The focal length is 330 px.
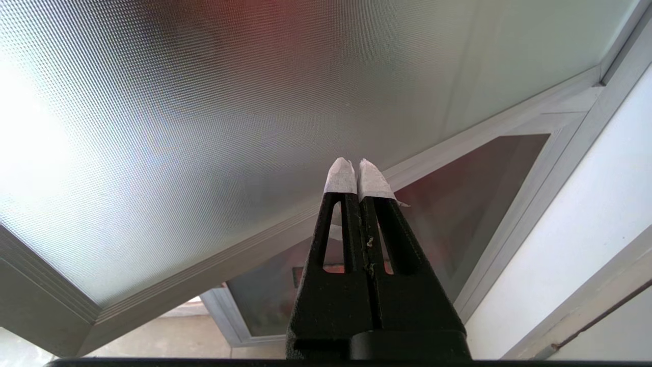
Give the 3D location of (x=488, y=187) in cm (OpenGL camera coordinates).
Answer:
(28.8, -0.5, -58.9)

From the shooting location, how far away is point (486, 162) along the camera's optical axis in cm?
54.2

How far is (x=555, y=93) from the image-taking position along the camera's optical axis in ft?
1.45

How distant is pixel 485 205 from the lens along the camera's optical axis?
24.73 inches

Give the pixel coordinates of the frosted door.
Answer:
(153, 102)

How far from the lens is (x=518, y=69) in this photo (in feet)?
1.33

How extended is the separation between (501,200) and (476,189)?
0.07 metres

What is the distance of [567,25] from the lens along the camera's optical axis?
374mm

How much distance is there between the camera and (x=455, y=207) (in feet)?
2.03

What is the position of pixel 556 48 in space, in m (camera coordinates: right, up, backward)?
(0.277, 0.165, -0.394)

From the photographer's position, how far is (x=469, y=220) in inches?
25.91

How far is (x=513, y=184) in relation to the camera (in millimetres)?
590
